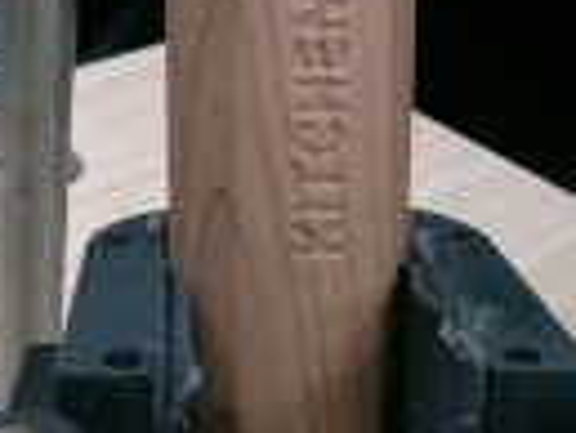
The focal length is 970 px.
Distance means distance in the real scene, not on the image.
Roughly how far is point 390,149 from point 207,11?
22 millimetres

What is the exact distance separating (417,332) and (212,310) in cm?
2.0

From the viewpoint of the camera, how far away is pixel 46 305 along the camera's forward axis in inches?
10.44

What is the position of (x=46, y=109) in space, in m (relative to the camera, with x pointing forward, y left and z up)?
(0.233, 0.059, 0.026)

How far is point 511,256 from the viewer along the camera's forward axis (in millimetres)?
546

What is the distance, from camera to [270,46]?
0.291ft

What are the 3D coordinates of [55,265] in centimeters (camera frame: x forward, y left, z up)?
(26.1, 6.4, -1.3)

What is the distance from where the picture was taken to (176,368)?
85mm

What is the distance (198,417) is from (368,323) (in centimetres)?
1.9

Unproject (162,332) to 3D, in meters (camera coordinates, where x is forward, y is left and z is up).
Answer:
(0.083, 0.011, -0.010)

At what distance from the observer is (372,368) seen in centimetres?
9.6

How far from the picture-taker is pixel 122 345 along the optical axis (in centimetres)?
8.0

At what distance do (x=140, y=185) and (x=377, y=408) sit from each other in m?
0.446

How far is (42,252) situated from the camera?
255mm

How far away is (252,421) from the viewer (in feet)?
0.306

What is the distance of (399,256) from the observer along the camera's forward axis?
3.85 inches

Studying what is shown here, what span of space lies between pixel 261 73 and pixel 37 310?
0.629 ft

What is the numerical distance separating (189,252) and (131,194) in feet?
1.428
